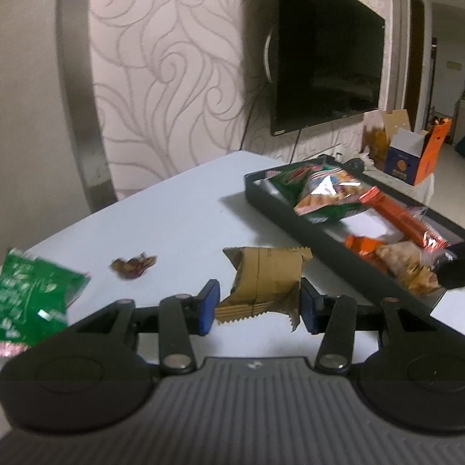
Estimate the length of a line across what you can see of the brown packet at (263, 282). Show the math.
Real size ≈ 3.6 cm
Edge pixels: (261, 314), (266, 247)
Size in the image = √((266 - 261)² + (314 - 247)²) = 67 px
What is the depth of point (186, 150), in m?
0.617
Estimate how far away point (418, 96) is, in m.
2.376
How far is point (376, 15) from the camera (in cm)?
87.9
